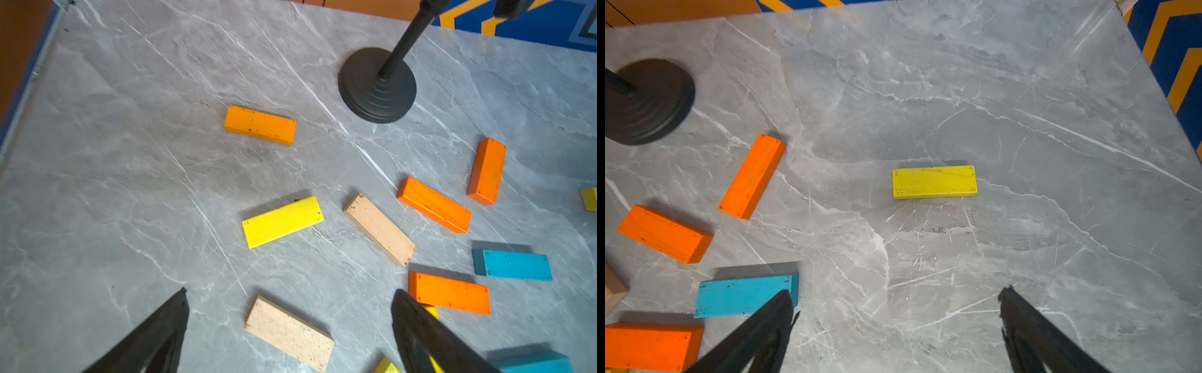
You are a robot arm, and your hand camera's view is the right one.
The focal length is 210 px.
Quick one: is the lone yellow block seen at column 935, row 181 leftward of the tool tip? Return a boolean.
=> false
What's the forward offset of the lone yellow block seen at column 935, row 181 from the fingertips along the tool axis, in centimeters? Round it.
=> 14 cm forward.
